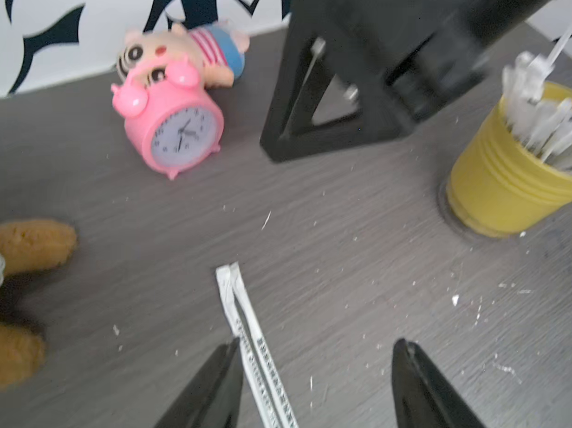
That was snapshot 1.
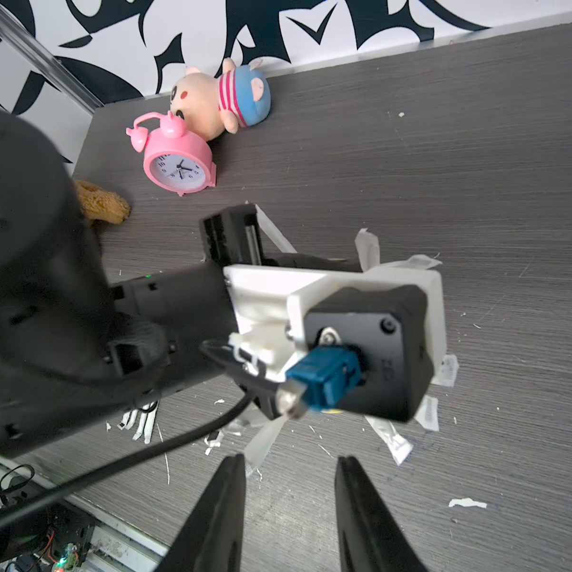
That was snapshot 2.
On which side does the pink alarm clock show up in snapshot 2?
Left
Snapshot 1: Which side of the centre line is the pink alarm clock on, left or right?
Left
